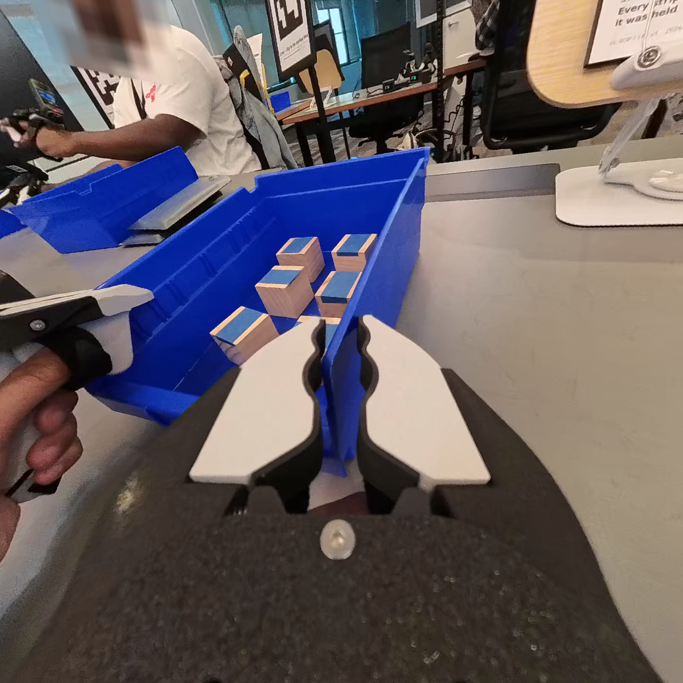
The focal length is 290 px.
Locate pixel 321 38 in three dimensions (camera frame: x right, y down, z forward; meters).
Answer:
(-0.137, -2.065, 1.953)

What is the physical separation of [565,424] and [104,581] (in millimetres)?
212

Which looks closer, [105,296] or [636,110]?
[105,296]

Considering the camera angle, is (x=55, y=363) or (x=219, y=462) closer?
(x=219, y=462)

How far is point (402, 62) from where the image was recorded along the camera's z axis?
235.9cm

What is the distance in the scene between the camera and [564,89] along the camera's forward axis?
235 millimetres

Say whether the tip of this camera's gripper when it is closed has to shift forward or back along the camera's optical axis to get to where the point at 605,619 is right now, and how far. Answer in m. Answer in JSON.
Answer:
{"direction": "back", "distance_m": 0.099}

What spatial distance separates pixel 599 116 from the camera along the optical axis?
1.21 m

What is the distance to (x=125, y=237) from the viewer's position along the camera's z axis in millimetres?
553

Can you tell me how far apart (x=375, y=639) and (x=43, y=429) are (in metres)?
0.23

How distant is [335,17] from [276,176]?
6.98 meters

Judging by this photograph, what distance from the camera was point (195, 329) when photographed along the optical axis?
0.28 meters

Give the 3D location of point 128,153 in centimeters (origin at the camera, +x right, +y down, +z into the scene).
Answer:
(-63.2, -55.9, 85.2)

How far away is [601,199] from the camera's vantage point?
1.070 feet

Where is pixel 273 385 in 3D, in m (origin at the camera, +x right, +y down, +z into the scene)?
(-0.021, 0.013, 0.087)

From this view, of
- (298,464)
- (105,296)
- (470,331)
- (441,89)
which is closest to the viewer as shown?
(298,464)

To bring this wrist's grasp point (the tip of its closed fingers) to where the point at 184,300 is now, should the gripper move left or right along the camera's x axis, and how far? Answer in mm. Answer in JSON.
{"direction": "left", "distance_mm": 147}

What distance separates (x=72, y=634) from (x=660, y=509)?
0.700 feet

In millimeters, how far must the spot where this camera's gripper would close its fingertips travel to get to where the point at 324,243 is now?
260

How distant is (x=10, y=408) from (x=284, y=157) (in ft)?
4.13

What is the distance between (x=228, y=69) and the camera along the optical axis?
102.8 cm

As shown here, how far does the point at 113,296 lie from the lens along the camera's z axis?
19.7 centimetres

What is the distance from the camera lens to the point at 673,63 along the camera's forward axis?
0.19 metres

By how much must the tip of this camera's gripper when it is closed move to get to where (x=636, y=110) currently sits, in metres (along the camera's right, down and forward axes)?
(0.268, -0.200, 0.116)

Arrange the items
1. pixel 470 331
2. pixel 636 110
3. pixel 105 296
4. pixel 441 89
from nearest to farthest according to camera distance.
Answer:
pixel 105 296
pixel 470 331
pixel 636 110
pixel 441 89

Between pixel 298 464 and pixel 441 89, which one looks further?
pixel 441 89

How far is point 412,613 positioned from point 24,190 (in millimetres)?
1278
